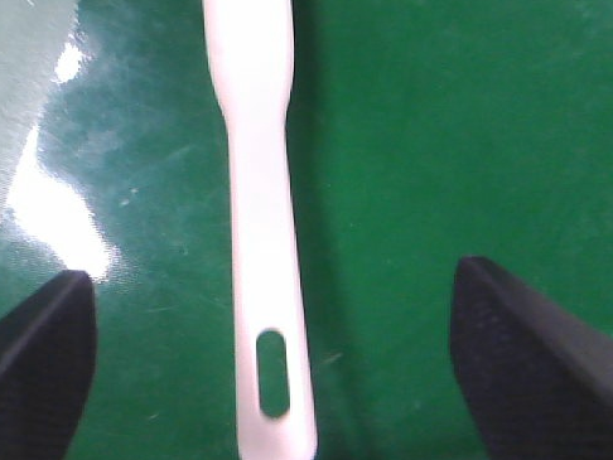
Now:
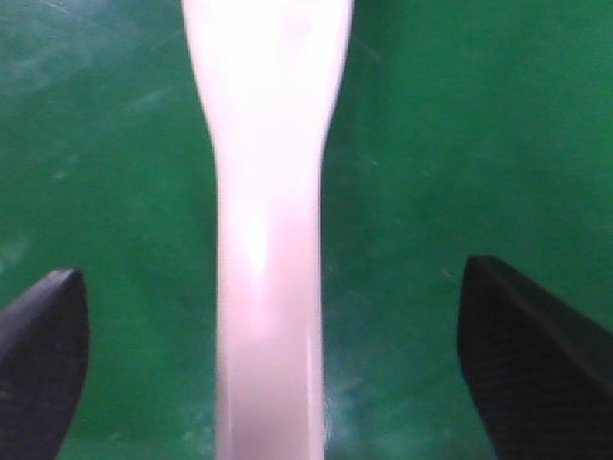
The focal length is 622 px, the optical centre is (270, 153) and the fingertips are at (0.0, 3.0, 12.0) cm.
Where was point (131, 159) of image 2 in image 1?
[171, 189]
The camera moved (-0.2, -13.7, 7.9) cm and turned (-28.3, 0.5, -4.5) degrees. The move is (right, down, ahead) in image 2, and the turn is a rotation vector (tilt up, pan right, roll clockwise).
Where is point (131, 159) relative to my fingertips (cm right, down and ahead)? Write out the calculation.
Match in image 1: (171, 189)
Lens distortion: small
With the camera's turn undone = (171, 189) rotated by (28.3, -0.5, 4.5) degrees = (165, -146)
Disparity in y = -146 - 159 = -305 px
Pixels from centre = -146 - 153 = -299 px
Depth = (focal length · move down - pixels from centre · move ahead) / disparity = (622 · (-13.7) - (-299) · 7.9) / (-305) = (-8521.4 - (-2362.1)) / (-305) = -6159.3 / (-305) = 20.2 cm
Right of the camera = (x - centre x) · depth / focal length = (131 - 270) · 20.2 / 622 = -4.5 cm
Down from the camera = (y - centre y) · depth / focal length = (159 - 153) · 20.2 / 622 = 0.2 cm
Offset = (right, down, depth) - fingertips = (-4.5, 0.2, 20.2) - (0.0, 3.0, 12.0) = (-4.5, -2.8, 8.2) cm
Is that point where the fingertips would close? no
